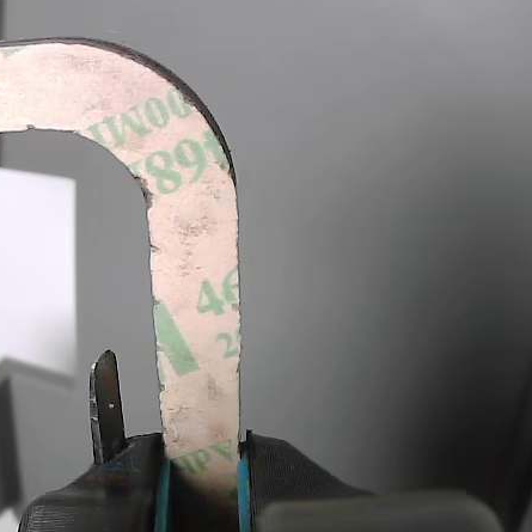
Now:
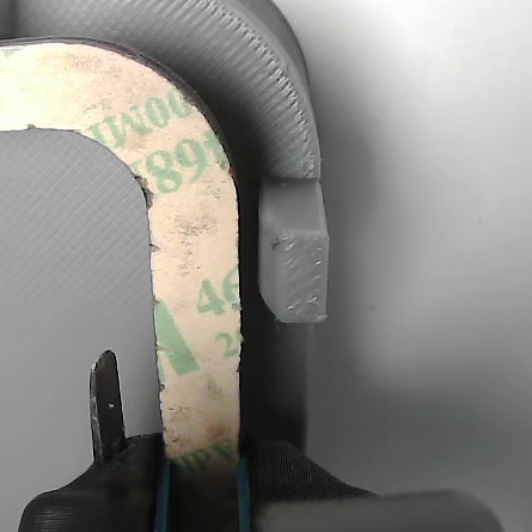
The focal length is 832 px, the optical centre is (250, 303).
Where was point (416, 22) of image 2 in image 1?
out of view
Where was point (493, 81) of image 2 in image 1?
out of view
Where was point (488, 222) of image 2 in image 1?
out of view
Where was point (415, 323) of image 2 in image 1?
out of view
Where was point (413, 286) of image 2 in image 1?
out of view
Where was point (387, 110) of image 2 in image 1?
out of view
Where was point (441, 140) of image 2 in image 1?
out of view
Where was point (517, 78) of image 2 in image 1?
out of view
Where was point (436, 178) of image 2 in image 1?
out of view
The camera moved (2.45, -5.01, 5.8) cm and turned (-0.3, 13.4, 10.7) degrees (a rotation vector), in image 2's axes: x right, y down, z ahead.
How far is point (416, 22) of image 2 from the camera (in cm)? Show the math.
Same point in image 1: out of view, so can't triangulate
Depth: about 15.4 cm
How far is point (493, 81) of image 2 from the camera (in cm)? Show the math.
Same point in image 1: out of view, so can't triangulate
Depth: about 15.9 cm
